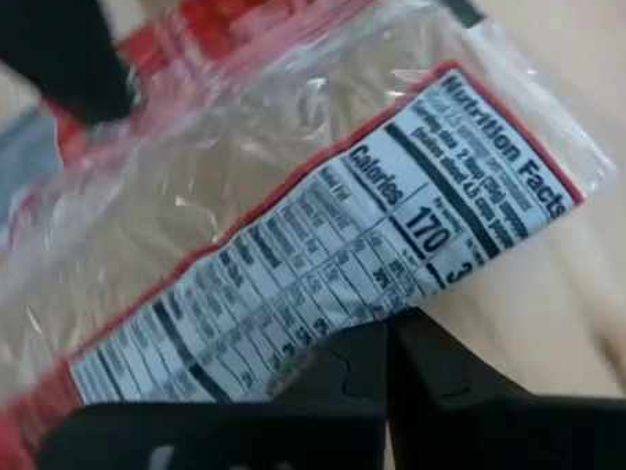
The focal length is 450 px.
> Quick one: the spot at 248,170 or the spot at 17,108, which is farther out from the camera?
The spot at 17,108.
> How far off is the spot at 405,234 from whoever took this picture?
107 millimetres.
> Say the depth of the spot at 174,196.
124 millimetres.
